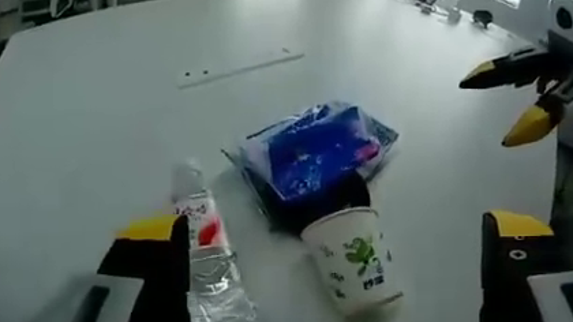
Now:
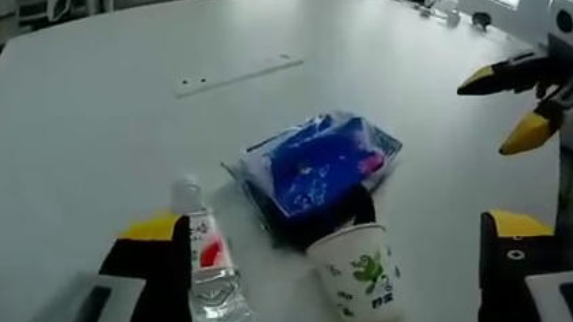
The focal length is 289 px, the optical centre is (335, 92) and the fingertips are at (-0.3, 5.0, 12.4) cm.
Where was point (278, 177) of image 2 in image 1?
[276, 162]
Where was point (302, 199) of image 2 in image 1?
[298, 184]
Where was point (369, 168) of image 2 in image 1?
[364, 156]
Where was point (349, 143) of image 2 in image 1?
[346, 132]
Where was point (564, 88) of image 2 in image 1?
[563, 82]
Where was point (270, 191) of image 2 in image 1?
[268, 176]
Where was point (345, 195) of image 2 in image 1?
[341, 182]
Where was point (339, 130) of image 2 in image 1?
[335, 118]
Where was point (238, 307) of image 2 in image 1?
[233, 285]
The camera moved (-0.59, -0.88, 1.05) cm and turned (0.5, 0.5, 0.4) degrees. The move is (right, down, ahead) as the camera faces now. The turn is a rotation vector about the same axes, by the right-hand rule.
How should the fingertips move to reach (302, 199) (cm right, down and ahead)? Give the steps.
Same point in image 1: (298, 184)
Lens distortion: too large to triangulate
Depth by eye ≈ 25.7 cm
Right of the camera ≈ -3.2 cm
Down from the camera ≈ 10.2 cm
From the fingertips = (right, down, depth) - fingertips = (-3.2, 10.2, 25.7) - (-0.3, 5.0, 12.4) = (-2.9, 5.2, 13.3) cm
Between the fingers? no
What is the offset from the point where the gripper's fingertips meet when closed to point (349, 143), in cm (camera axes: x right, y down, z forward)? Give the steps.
Same point in image 1: (346, 132)
Lens distortion: small
With the camera's turn undone = (346, 132) rotated by (-0.5, -0.5, -0.4) degrees = (344, 134)
Parallax in y = 134 - 143 = -9 px, too small to triangulate
Depth by eye ≈ 32.3 cm
Right of the camera ≈ 1.6 cm
Down from the camera ≈ 5.9 cm
From the fingertips = (right, down, depth) - fingertips = (1.6, 5.9, 32.3) - (-0.3, 5.0, 12.4) = (1.9, 0.9, 19.9) cm
Between the fingers? no
